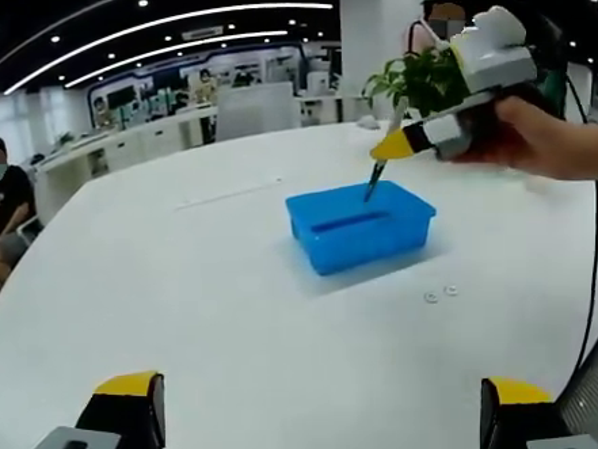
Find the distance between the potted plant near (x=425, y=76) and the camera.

59.1 cm

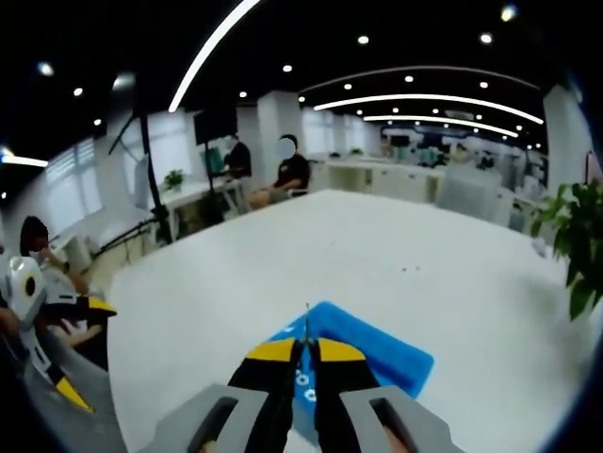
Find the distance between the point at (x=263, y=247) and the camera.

54.7 cm

